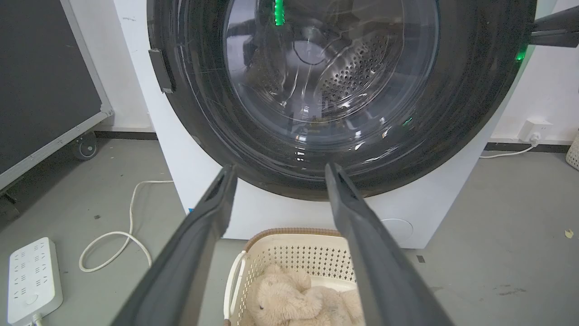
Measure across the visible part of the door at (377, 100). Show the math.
Real span ≈ 47.3 cm
Edges: (170, 100), (496, 100)
Span in pixels = 496 - 170 = 326 px
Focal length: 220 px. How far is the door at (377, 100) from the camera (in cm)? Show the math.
Depth = focal length × real span / span in pixels = 220 × 47.3 / 326 = 31.9 cm
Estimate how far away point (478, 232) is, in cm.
63.8
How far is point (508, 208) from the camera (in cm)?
71.0
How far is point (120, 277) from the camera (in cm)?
54.2
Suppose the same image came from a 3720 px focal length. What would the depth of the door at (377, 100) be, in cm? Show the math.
Depth = focal length × real span / span in pixels = 3720 × 47.3 / 326 = 539.7 cm
